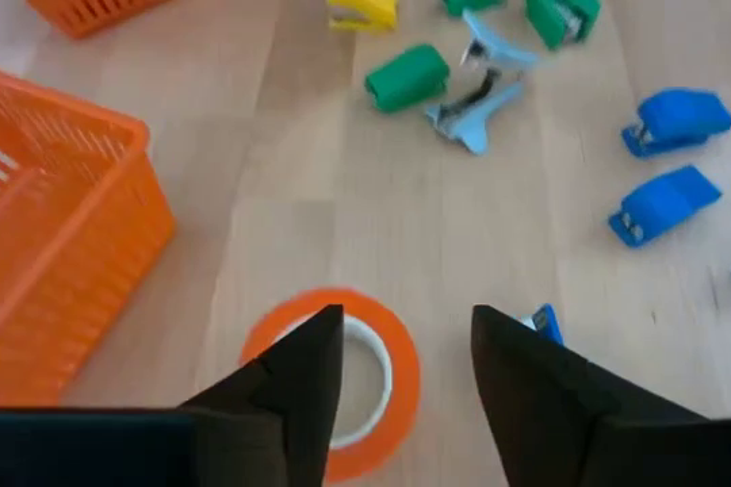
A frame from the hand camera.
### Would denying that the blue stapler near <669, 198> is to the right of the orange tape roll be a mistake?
yes

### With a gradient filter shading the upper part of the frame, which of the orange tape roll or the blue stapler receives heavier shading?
the blue stapler

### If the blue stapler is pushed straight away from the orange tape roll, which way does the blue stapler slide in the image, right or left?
right

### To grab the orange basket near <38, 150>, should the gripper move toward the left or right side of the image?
left

